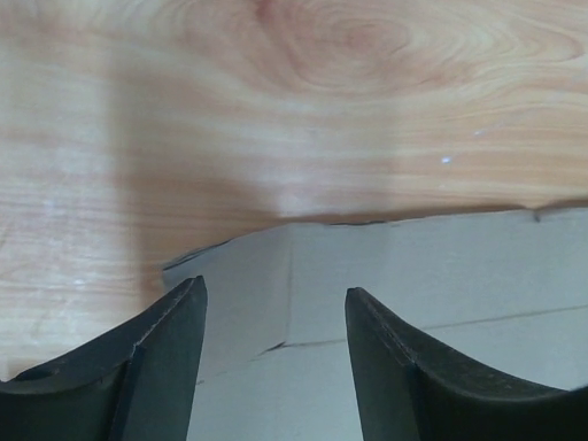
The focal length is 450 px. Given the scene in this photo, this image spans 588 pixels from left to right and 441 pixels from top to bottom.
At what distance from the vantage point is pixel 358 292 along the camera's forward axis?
5.28 inches

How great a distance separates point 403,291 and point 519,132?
0.090m

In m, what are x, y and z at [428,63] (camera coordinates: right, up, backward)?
(0.056, 0.065, -0.189)

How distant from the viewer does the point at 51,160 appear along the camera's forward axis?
156 mm

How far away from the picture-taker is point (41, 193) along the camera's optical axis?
0.516 feet

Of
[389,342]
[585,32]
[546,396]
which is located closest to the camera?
[546,396]

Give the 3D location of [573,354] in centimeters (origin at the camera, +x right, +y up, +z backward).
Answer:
(16.1, -7.7, -26.0)

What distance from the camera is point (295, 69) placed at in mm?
174

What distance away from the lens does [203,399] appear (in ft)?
0.645

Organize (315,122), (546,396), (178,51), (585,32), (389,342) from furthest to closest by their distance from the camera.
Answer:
(585,32) > (315,122) > (178,51) > (389,342) > (546,396)

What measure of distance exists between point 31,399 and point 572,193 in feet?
0.825

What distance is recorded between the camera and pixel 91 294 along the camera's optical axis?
17.1cm

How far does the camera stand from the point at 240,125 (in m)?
0.173

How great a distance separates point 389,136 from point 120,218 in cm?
11.5

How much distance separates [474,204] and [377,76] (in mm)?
78

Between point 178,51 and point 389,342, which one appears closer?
point 389,342

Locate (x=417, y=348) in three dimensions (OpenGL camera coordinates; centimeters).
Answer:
(2.5, -2.6, -9.0)

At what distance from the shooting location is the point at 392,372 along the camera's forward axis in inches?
3.39

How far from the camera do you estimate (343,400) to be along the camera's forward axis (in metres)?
0.220

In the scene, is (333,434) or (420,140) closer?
(420,140)

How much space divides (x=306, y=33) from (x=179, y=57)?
0.048 meters

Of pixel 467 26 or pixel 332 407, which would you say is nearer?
pixel 467 26

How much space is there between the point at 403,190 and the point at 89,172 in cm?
12.9
